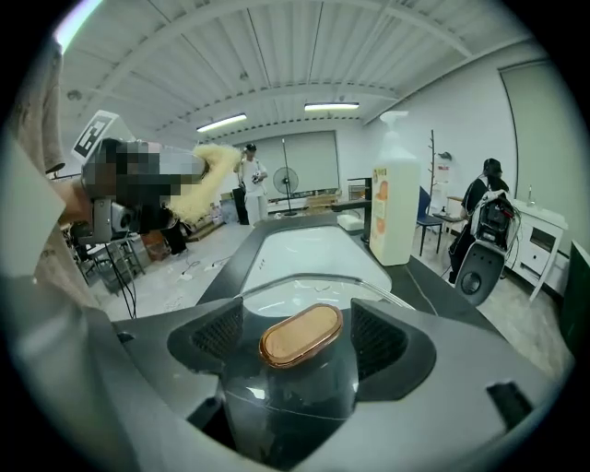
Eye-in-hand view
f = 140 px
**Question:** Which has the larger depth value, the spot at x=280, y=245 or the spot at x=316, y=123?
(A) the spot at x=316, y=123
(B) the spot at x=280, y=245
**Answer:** A

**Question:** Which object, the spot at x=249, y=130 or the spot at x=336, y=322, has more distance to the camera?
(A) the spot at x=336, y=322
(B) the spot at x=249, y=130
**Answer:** B

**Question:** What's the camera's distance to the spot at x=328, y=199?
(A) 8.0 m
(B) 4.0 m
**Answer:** B

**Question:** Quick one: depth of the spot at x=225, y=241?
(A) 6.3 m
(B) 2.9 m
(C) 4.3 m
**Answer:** B

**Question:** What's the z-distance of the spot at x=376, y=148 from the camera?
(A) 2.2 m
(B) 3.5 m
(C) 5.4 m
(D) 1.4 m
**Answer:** B

